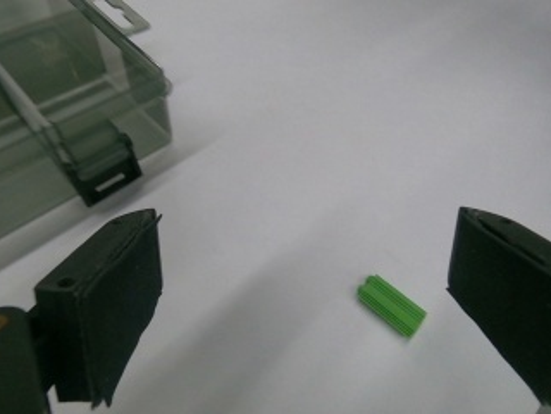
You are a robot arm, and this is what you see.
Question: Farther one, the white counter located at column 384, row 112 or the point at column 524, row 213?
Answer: The white counter located at column 384, row 112

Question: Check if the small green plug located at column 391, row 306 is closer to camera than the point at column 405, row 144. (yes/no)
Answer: Yes

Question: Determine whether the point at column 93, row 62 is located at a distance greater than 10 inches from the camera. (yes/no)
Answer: No

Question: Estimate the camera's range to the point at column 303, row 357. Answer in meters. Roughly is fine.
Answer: 0.13 meters

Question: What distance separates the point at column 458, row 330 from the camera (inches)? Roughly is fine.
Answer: 6 inches

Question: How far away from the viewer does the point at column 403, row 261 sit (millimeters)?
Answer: 161 millimeters

